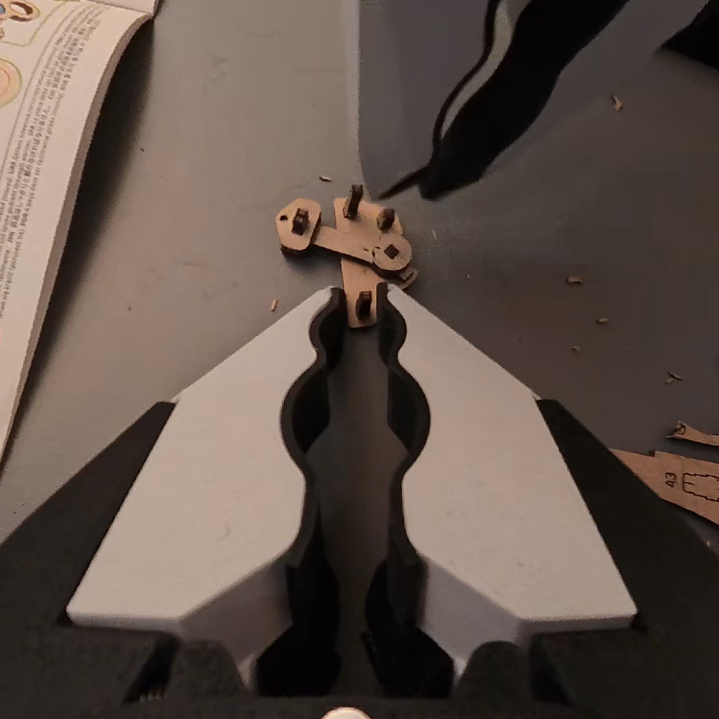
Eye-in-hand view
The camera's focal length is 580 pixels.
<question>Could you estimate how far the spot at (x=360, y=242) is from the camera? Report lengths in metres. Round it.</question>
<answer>Looking through the camera, the spot at (x=360, y=242) is about 0.15 m away.</answer>
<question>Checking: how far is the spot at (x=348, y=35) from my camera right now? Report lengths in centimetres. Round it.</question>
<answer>In this image, the depth of the spot at (x=348, y=35) is roughly 10 cm.</answer>
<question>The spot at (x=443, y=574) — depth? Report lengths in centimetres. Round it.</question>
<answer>In camera coordinates, the spot at (x=443, y=574) has a depth of 7 cm.</answer>
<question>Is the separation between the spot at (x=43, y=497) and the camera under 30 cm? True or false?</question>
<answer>true</answer>
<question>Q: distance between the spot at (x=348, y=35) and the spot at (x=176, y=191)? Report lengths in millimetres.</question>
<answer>distance from the spot at (x=348, y=35) to the spot at (x=176, y=191) is roughly 78 mm</answer>
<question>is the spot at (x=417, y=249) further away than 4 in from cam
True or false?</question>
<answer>true</answer>
